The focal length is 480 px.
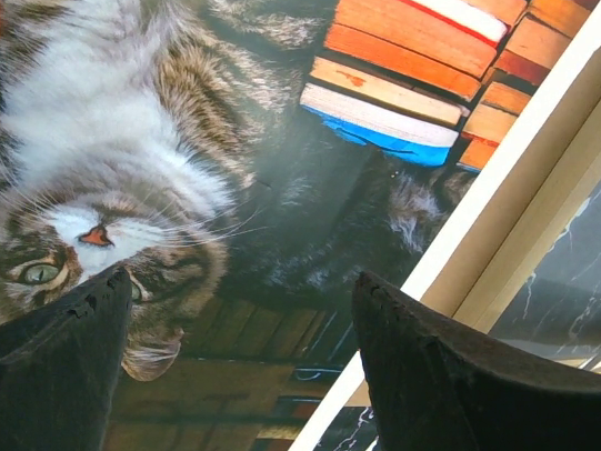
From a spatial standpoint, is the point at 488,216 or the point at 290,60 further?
the point at 488,216

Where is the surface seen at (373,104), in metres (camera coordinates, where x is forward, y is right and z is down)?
(0.190, 0.028, -0.047)

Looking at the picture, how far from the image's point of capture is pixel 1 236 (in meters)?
0.15

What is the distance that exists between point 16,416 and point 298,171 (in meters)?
0.14

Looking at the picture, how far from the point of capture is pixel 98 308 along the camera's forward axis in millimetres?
113

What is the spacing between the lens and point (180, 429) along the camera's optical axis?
0.841ft

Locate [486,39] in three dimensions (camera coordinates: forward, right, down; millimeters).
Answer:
(195, 72, -73)

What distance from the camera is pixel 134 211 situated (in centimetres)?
17.1

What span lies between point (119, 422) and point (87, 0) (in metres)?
0.20

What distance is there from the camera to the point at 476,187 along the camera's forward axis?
243 millimetres

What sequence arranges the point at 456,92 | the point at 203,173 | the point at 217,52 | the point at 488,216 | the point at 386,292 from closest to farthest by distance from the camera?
the point at 386,292 → the point at 217,52 → the point at 203,173 → the point at 456,92 → the point at 488,216

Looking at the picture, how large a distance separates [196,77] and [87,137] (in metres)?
0.04

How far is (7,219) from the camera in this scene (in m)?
0.15

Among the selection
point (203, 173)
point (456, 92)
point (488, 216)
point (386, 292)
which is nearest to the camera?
point (386, 292)

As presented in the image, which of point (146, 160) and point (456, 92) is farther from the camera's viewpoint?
point (456, 92)

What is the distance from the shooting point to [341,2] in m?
0.16

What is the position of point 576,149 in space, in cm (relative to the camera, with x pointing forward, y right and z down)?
(25.2, 13.6, -3.8)

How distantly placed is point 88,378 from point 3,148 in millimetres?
81

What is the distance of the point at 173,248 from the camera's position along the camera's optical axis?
188 millimetres

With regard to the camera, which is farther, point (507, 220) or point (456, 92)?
point (507, 220)

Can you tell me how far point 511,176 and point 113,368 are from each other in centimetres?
20.8

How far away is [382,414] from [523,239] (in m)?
0.18

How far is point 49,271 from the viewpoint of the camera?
0.17m
